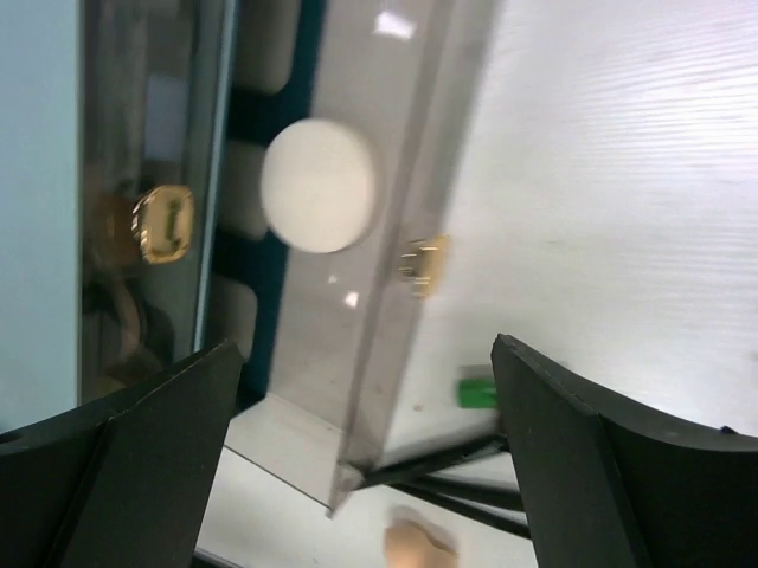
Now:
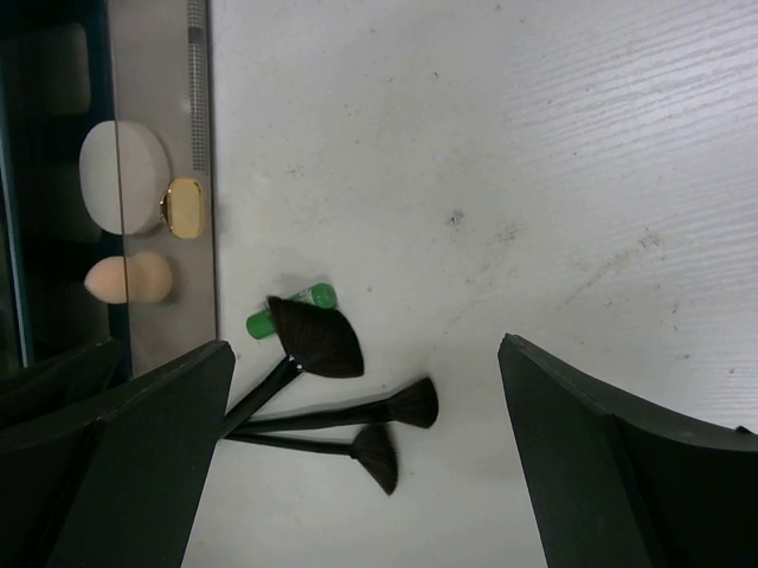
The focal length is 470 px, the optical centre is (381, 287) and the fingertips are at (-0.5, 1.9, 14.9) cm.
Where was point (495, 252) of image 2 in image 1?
out of view
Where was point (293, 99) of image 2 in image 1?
[578, 166]
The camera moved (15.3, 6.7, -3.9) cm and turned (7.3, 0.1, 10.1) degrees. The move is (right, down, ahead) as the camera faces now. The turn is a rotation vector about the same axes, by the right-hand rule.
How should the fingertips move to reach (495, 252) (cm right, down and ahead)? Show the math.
Same point in image 1: out of view, so can't triangulate
Depth by eye ≈ 25.7 cm
Right of the camera = (x - centre x) · depth / focal length = (495 - 381) · 25.7 / 470 = 6.2 cm
Down from the camera = (y - centre y) · depth / focal length = (252 - 287) · 25.7 / 470 = -1.9 cm
From the fingertips = (right, down, depth) - fingertips = (6.2, -1.9, 25.7) - (-0.5, 1.9, 14.9) = (6.7, -3.8, 10.8) cm
If I closed now, would that point be between the fingertips? no
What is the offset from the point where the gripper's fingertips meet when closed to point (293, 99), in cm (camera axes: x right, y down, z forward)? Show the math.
Same point in image 1: (578, 166)
Lens distortion: small
Corrected for the turn = (578, 166) rotated by (-7.3, -0.1, -10.1) degrees = (553, 197)
Disparity in x = 553 - 293 = 260 px
Pixels from centre = 553 - 381 = 172 px
Depth = (focal length · move right - pixels from centre · move ahead) / disparity = (470 · 15.3 - 172 · (-3.9)) / 260 = (7191 - (-670.8)) / 260 = 7861.8 / 260 = 30.2 cm
Right of the camera = (x - centre x) · depth / focal length = (293 - 381) · 30.2 / 470 = -5.7 cm
Down from the camera = (y - centre y) · depth / focal length = (99 - 287) · 30.2 / 470 = -12.1 cm
From the fingertips = (right, down, depth) - fingertips = (-5.7, -12.1, 30.2) - (-0.5, 1.9, 14.9) = (-5.2, -14.0, 15.3) cm
If I closed now, would that point be between the fingertips? no
